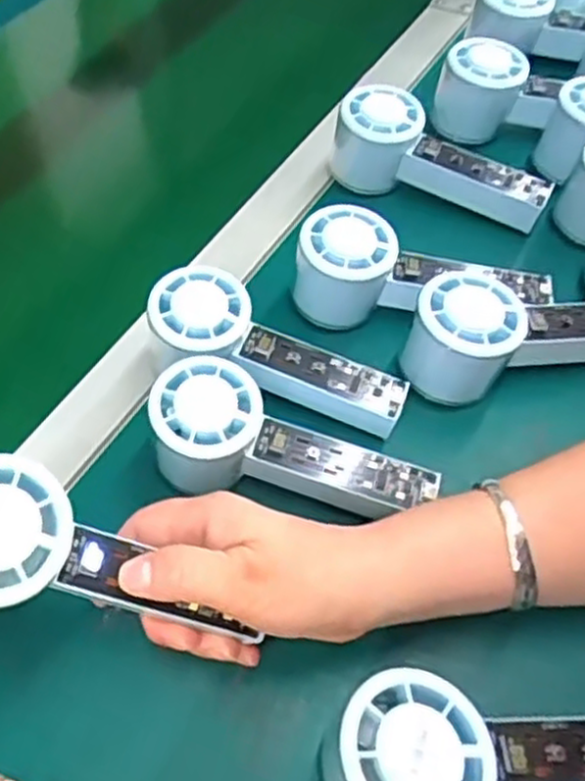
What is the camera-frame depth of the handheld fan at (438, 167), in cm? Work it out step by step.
Edges: (334, 133), (554, 186)
Real size across the view ~ 15.9 cm
Size in the image = sqrt((554 - 334)**2 + (186 - 133)**2) = 226 px
Focal length ~ 730 px
Distance = focal length * real size / size in the image = 730 * 15.9 / 226 = 51.4 cm
